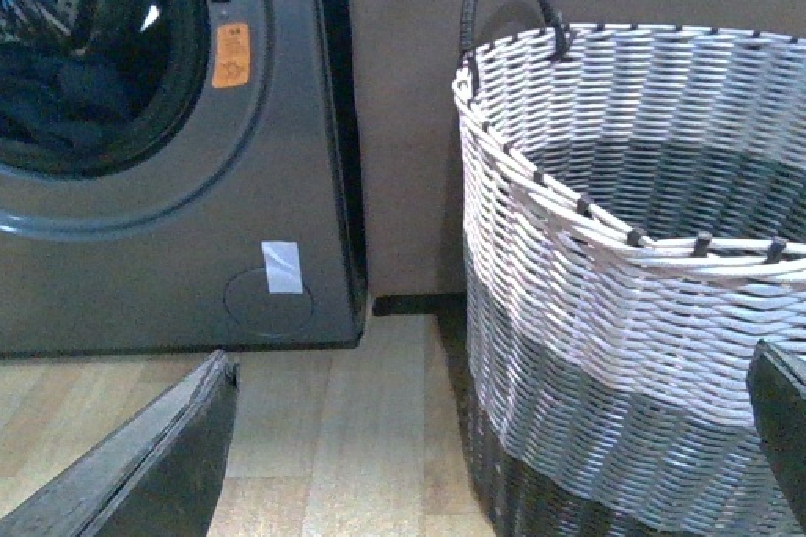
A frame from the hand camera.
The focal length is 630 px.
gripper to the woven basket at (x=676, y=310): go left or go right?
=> right
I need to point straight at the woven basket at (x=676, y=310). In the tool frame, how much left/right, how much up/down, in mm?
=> right by 125, down by 138
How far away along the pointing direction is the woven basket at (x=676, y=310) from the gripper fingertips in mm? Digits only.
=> 189
